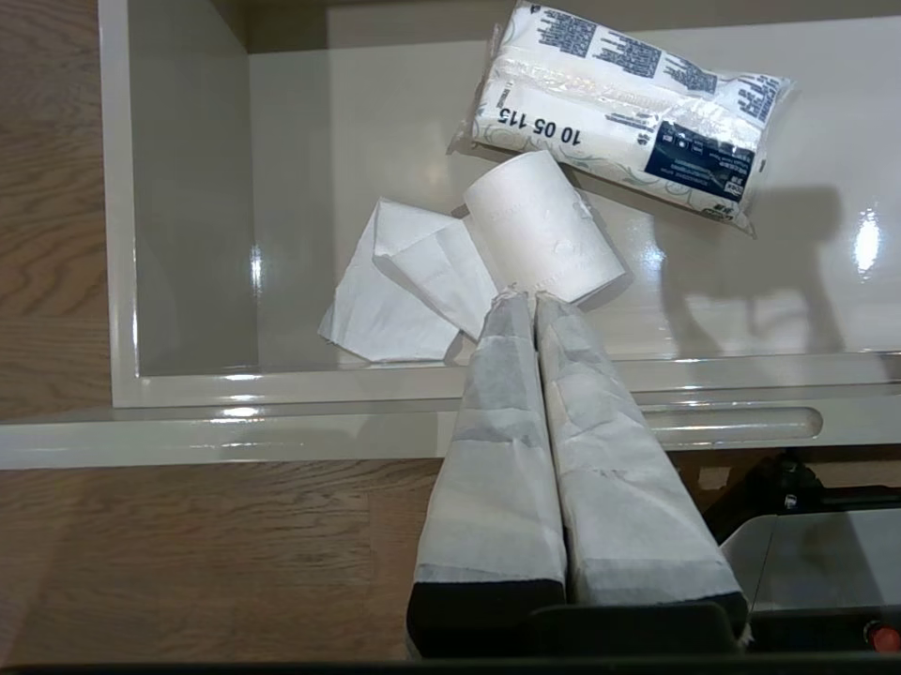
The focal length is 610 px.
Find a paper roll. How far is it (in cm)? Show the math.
Location: (535, 231)
Opposite edges: (492, 260), (586, 205)
Apparent span = sqrt((586 - 492)**2 + (260 - 205)**2) = 109 px
True span ~ 7.3 cm
Distance from the camera = focal length * true span / apparent span = 610 * 7.3 / 109 = 40.9 cm
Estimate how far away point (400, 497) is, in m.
0.847
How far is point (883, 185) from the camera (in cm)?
43.3
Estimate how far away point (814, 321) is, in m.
0.436
